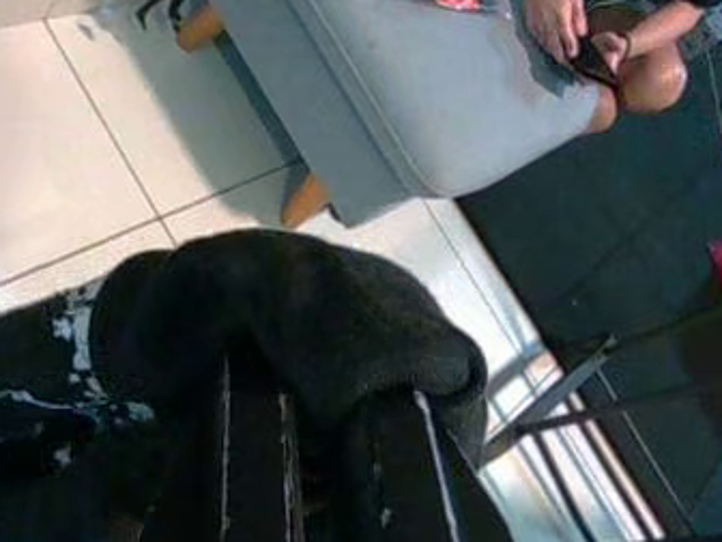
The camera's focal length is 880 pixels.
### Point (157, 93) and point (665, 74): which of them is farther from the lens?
Point (665, 74)

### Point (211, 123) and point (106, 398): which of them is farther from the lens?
Point (211, 123)

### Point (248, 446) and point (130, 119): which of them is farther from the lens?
Point (130, 119)

